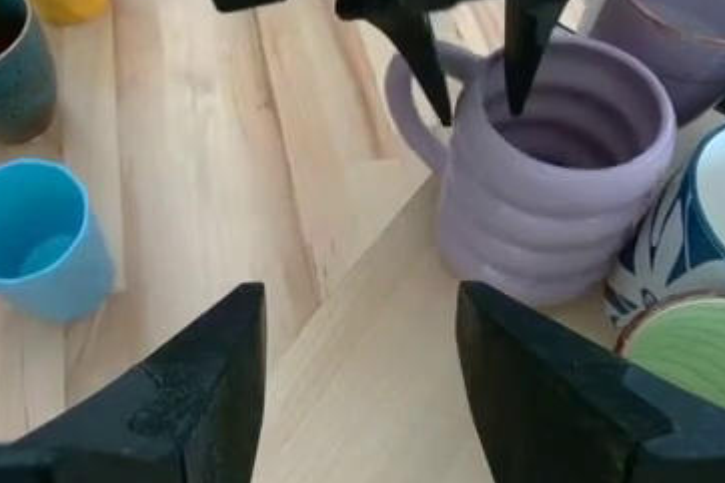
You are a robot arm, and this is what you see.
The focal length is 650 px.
For someone standing across from the camera and looking straight back at it, is the green mug at (723, 381) to the left or right of the raised wooden ramp at (371, 371)? Answer: left
If the raised wooden ramp at (371, 371) and the green mug at (723, 381) traded places, would the raised wooden ramp at (371, 371) then be on the left or right of the green mug at (723, 381) in the photo? Answer: right
